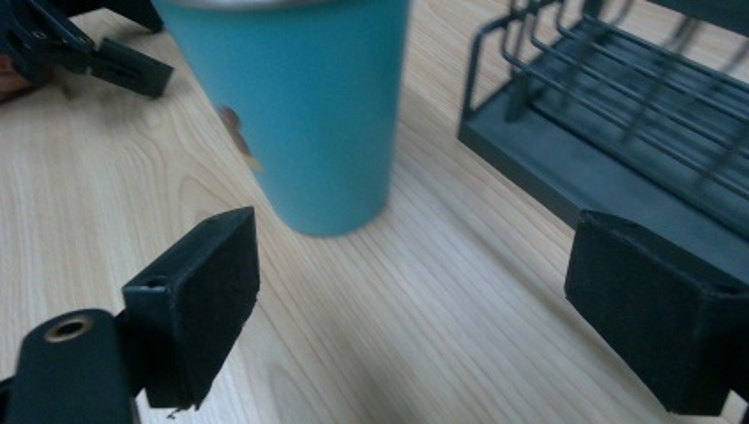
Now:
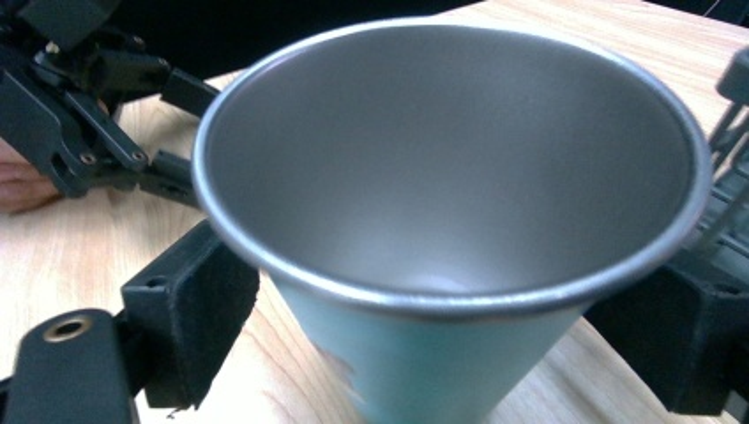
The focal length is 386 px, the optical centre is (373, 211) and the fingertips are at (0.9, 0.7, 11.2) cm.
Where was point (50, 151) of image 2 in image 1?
[4, 29]
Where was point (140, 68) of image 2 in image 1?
out of view
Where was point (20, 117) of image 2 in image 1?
out of view
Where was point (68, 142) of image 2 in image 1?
[19, 19]
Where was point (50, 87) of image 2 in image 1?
out of view
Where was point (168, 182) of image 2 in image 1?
[116, 66]
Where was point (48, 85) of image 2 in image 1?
out of view
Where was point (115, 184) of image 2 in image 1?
[67, 65]
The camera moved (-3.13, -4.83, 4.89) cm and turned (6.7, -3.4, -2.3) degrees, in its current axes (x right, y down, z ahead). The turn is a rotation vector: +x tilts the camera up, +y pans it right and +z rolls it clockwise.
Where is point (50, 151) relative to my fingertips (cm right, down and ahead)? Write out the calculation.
Same point in image 1: (4, 29)
Lens distortion: small
Without the rotation = (4, 29) rotated by (-6.7, 3.4, 2.3) degrees = (67, 76)
Shift in y = 76 - 151 = -75 px
Pixels from centre = 76 - 211 = -135 px
Depth = (focal length · move down - pixels from centre · move ahead) / shift = (386 · (-4.83) - (-135) · 4.89) / (-75) = (-1864.38 - (-660.15)) / (-75) = -1204.23 / (-75) = 16.1 cm
Right of the camera ≈ -13.7 cm
Down from the camera ≈ -2.5 cm
Offset = (right, down, depth) - fingertips = (-13.7, -2.5, 16.1) - (0.9, 0.7, 11.2) = (-14.6, -3.2, 4.9) cm
Would the fingertips close on that exact spot? no
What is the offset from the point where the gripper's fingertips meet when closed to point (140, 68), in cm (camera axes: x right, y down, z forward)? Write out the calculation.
Same point in image 1: out of view, so can't triangulate
Depth by eye ≈ 23.2 cm
Right of the camera ≈ -14.2 cm
Down from the camera ≈ -8.7 cm
Offset = (right, down, depth) - fingertips = (-14.2, -8.7, 23.2) - (0.9, 0.7, 11.2) = (-15.1, -9.4, 12.0) cm
Would the fingertips close on that exact spot? no
